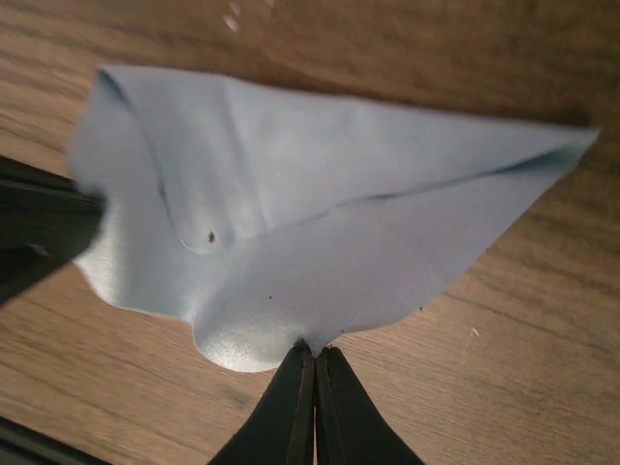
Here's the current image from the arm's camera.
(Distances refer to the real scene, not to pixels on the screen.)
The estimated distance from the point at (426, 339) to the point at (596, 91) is 10.2 centimetres.
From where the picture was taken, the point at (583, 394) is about 14.4 centimetres away.
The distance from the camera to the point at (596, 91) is 11.3 centimetres.
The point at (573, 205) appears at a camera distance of 12.4 centimetres.
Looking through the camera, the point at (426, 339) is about 15.2 centimetres away.
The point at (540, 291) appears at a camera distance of 13.5 centimetres.
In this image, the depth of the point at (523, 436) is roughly 15.6 centimetres.
